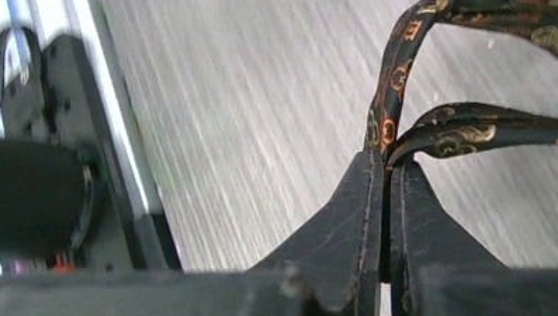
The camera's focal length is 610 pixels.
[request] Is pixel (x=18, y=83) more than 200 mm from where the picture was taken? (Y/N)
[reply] Y
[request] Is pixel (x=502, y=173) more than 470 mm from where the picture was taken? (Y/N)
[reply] N
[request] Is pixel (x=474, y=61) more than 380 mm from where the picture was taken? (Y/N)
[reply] N
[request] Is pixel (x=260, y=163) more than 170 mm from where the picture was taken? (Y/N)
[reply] Y
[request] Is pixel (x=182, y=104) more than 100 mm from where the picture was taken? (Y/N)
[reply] Y
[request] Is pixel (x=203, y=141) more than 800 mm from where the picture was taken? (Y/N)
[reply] N
